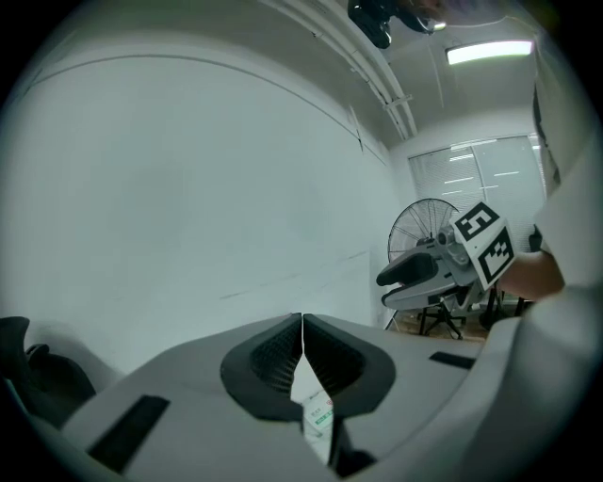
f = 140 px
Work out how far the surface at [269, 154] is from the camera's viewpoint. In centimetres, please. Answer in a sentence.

The surface at [269, 154] sits 55.4 cm from the camera.

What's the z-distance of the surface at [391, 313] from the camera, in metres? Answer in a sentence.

In this image, the depth of the surface at [391, 313] is roughly 1.496 m.

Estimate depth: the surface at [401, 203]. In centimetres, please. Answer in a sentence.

The camera sees the surface at [401, 203] at a depth of 201.6 cm.

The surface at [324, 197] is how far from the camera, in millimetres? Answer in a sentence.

The surface at [324, 197] lies at roughly 762 mm from the camera.

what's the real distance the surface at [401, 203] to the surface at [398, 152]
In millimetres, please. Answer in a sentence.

The straight-line distance between the surface at [401, 203] and the surface at [398, 152] is 909 mm.

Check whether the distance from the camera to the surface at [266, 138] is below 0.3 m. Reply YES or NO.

NO

